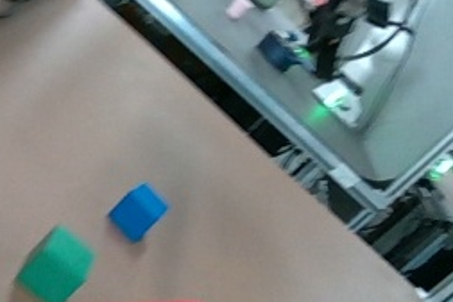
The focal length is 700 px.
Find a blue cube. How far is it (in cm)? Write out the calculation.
Location: (140, 209)
Edge pixels: (121, 229), (157, 194)
Apparent span = √((157 - 121)² + (229 - 194)²) = 50 px
Physical span ≈ 6.5 cm
Depth = focal length × physical span / apparent span = 700 × 6.5 / 50 = 91.0 cm
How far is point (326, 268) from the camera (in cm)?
130.8
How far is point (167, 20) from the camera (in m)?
2.019
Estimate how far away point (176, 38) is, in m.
2.139
